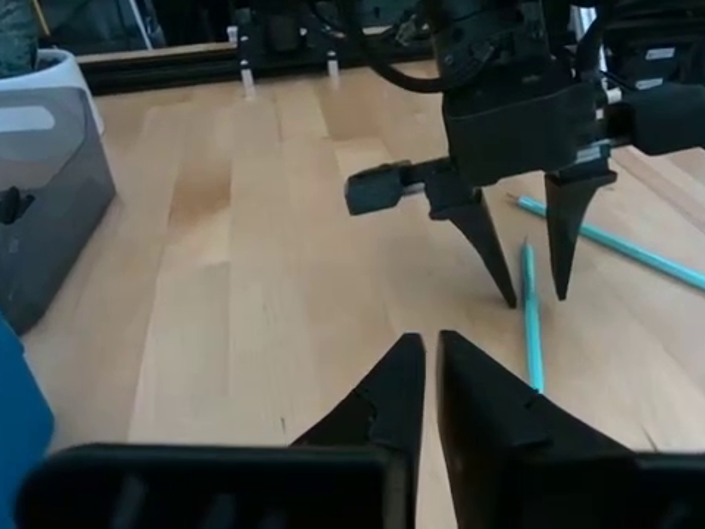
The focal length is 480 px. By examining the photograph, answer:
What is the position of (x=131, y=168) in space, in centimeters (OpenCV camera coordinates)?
(-19.9, -8.7, 44.3)

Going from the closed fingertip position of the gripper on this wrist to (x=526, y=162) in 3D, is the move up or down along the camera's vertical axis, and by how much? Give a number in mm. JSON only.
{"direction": "up", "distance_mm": 68}

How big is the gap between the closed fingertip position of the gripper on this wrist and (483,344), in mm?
163

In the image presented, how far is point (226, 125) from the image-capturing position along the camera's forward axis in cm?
50.3

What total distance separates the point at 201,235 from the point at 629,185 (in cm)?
33.8

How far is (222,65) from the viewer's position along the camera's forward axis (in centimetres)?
60.6

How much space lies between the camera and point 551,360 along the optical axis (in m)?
0.248

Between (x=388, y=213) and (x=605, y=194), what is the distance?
174 millimetres

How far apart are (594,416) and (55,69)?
0.503m

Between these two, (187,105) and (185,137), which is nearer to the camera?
(185,137)

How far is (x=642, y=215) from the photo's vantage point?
1.114ft

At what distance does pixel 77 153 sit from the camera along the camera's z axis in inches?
13.36

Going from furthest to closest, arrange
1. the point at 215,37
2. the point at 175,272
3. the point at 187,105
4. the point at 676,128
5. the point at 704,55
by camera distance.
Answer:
the point at 215,37
the point at 704,55
the point at 187,105
the point at 175,272
the point at 676,128

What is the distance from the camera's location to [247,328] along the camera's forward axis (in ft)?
0.928

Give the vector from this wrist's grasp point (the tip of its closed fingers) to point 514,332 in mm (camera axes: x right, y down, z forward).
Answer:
(75, 19, 156)

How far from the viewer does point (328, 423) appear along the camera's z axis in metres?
0.063

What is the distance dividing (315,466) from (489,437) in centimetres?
3.8

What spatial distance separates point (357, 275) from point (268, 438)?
0.398ft

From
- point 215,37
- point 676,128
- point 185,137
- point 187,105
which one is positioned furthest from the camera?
point 215,37

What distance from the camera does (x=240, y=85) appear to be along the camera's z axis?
589 mm

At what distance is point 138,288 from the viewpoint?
0.316 m

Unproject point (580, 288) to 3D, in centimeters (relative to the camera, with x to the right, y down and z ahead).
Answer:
(14.3, 1.5, 28.7)

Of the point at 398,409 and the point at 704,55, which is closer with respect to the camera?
the point at 398,409

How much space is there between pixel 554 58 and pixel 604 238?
5.90 inches

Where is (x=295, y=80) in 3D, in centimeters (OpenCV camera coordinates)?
(-6.9, -22.9, 59.7)

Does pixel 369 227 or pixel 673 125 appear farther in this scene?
pixel 369 227

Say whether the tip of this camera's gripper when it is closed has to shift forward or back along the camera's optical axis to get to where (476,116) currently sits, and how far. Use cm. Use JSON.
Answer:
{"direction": "forward", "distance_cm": 10.9}
